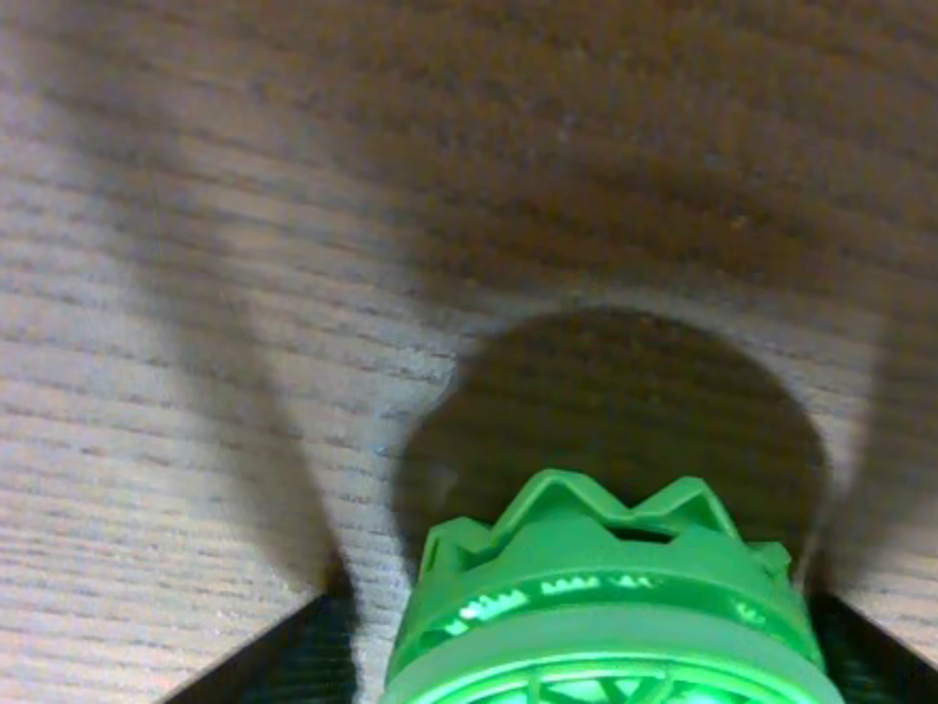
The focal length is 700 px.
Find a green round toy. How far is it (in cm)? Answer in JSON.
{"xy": [606, 647], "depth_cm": 6.3}
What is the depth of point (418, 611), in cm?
7.5
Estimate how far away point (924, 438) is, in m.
0.077
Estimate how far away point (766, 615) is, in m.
0.068
